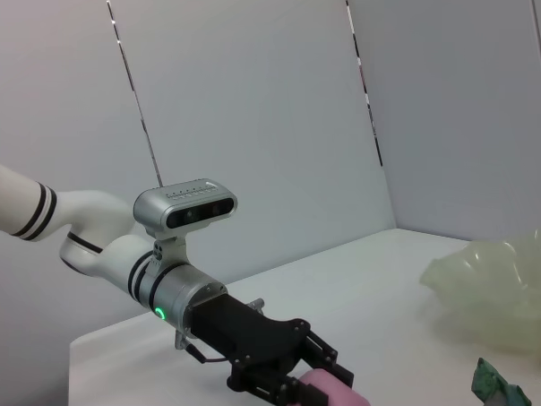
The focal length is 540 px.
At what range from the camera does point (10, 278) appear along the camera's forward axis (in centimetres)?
82.4

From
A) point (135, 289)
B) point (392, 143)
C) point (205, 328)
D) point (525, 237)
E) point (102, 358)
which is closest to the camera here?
point (205, 328)

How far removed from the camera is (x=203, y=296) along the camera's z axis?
48.4cm

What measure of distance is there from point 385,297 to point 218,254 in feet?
1.111

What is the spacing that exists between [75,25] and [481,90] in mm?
593

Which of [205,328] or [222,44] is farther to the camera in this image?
[222,44]

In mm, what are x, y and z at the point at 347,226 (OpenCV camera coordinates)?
(141, 43, 997)

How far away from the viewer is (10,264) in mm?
822

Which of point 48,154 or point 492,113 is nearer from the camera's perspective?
point 492,113

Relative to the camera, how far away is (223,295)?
19.41 inches

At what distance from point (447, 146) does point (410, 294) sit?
263mm

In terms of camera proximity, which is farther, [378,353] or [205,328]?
[378,353]

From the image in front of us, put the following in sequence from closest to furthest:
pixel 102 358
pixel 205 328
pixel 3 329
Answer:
pixel 205 328
pixel 102 358
pixel 3 329

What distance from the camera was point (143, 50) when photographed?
2.820 ft

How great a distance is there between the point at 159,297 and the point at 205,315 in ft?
0.197

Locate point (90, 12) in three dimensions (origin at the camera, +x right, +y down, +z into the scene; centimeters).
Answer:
(-27.1, -28.7, 82.9)

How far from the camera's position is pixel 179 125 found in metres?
0.888

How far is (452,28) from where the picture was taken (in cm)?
73.9

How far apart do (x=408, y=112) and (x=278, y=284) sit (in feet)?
1.149

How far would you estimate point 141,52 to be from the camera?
2.818 feet

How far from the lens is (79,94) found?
83.5 cm

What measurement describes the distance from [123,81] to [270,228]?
345 mm

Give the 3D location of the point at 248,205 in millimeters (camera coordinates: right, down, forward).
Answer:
(-38, 5, 937)
